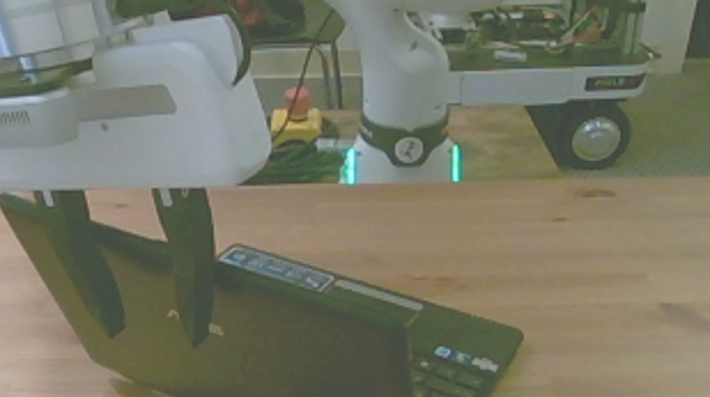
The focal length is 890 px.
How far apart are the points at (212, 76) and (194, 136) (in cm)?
3.2
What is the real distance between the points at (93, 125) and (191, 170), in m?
0.06
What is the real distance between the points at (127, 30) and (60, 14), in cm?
3.4
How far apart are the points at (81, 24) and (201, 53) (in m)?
0.06
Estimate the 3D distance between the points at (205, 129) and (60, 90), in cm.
9.1
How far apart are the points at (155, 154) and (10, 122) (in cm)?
9.7
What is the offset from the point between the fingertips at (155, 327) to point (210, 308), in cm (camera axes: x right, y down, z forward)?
3.4, -1.3, -2.9
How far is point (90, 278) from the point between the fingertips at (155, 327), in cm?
4.8
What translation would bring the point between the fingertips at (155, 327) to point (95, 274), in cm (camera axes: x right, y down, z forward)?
-3.6, -3.1, 0.6
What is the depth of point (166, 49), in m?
0.41
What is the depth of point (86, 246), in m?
0.52
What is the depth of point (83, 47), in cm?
43.6
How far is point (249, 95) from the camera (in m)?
0.43
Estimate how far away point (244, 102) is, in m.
0.42
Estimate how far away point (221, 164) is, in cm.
42.3
